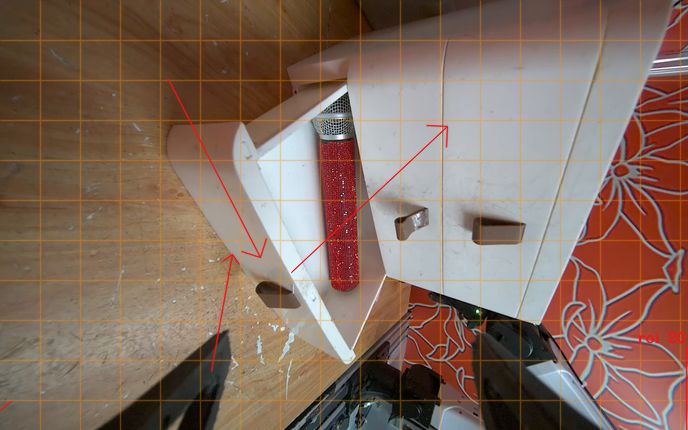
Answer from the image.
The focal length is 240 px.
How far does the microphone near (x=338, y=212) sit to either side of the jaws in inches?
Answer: left by 0.4 inches
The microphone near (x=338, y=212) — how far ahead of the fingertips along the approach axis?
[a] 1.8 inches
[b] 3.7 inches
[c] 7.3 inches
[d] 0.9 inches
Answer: c
